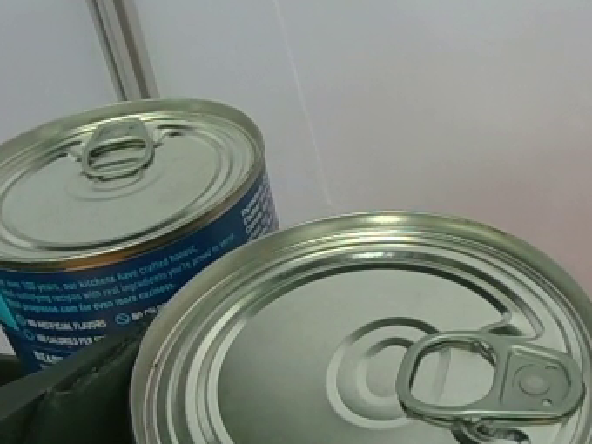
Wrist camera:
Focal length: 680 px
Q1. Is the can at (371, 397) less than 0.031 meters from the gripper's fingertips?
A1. No

